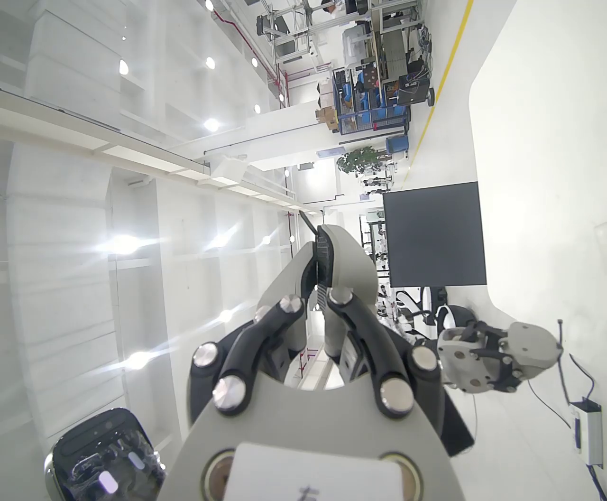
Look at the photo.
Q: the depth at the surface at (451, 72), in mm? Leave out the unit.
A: 2462
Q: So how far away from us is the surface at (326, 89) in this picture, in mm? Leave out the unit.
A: 4249
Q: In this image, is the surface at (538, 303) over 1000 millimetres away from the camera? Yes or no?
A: no
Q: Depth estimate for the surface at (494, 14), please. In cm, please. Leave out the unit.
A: 145.1
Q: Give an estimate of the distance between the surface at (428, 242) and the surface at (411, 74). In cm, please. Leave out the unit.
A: 309.3
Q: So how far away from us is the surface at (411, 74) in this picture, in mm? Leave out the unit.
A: 3319
